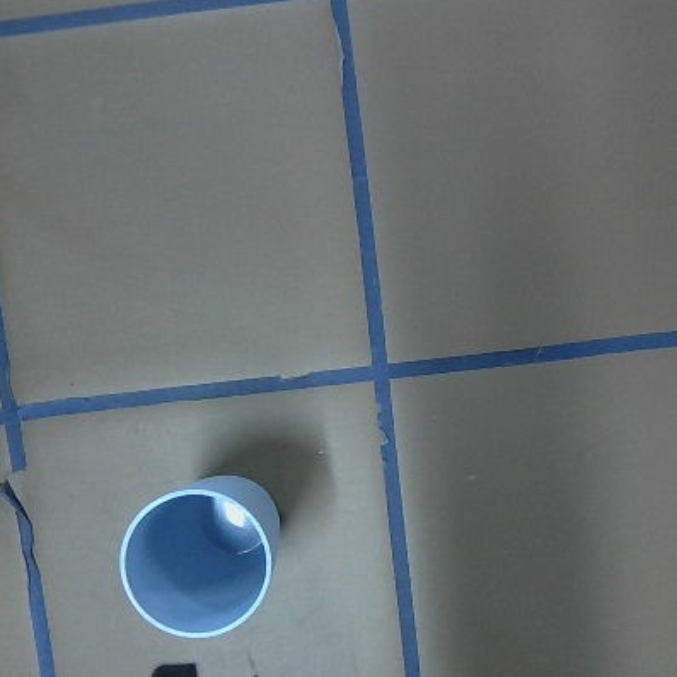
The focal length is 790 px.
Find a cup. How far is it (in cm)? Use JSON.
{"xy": [200, 546], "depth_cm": 50.3}
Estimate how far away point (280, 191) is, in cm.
49.6
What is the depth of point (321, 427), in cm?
51.0
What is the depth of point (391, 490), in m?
0.512
